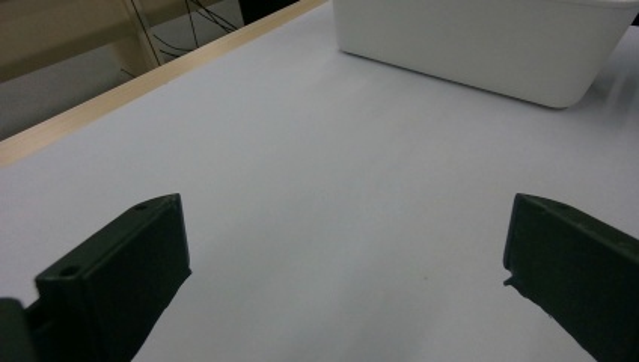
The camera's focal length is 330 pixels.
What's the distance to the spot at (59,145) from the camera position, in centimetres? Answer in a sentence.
From where the picture was taken, the spot at (59,145) is about 31.6 cm away.
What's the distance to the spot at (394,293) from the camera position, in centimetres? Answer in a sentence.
The range from the camera to the spot at (394,293) is 19.2 cm.
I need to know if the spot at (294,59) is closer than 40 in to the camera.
yes
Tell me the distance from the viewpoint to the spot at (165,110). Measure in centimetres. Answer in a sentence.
The spot at (165,110) appears at a camera distance of 34.8 cm.
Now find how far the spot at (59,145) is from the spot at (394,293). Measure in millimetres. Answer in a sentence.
From the spot at (394,293) to the spot at (59,145) it is 337 mm.
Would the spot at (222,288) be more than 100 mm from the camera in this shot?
yes
